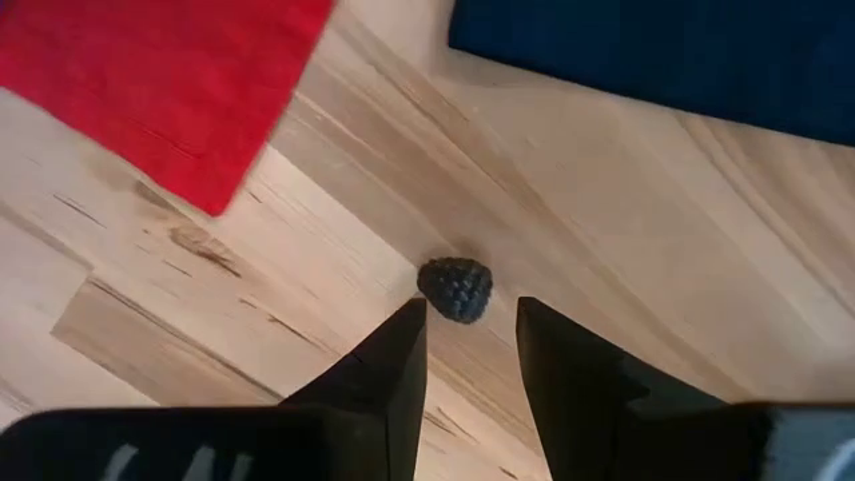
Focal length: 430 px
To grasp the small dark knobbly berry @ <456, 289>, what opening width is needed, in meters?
0.026 m.
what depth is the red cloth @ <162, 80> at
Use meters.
0.144 m.
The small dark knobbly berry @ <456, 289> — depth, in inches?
5.9 in.
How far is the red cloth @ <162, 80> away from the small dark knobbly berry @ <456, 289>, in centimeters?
12.2 cm.
